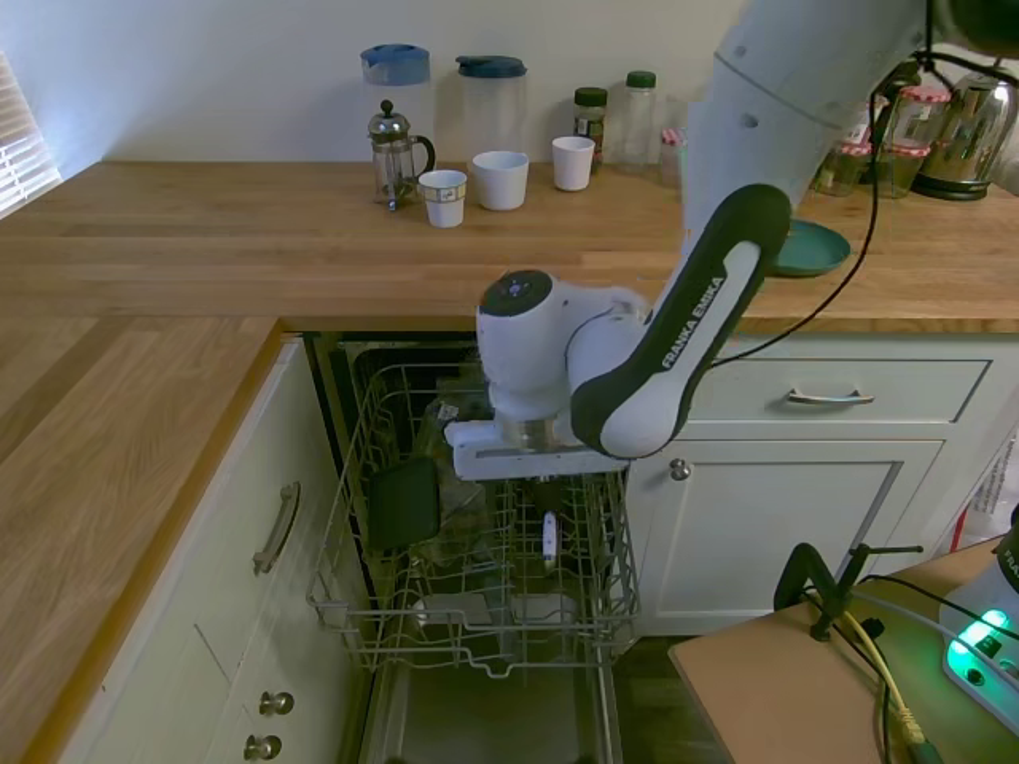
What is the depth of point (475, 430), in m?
0.693
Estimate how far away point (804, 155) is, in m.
0.446
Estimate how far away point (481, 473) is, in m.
0.726
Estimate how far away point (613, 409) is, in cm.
51.5
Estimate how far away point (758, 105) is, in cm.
43.4
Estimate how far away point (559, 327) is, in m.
0.576
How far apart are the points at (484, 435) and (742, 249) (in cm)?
34.0
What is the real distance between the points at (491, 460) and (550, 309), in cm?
22.2
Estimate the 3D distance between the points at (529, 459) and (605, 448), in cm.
17.7
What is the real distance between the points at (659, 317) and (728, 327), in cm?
5.3
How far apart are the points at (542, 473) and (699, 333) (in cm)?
29.6
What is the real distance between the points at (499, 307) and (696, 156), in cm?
20.3
